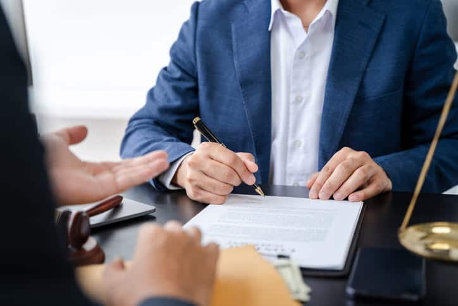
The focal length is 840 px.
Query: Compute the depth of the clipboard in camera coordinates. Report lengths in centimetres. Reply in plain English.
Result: About 97.3 centimetres from the camera.
